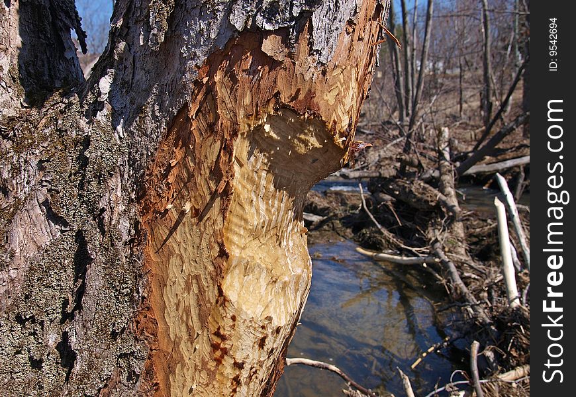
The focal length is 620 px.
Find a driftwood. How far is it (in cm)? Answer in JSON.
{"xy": [506, 255], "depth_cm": 397.3}
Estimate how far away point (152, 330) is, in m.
2.417
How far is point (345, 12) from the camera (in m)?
2.326
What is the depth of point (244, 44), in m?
2.327
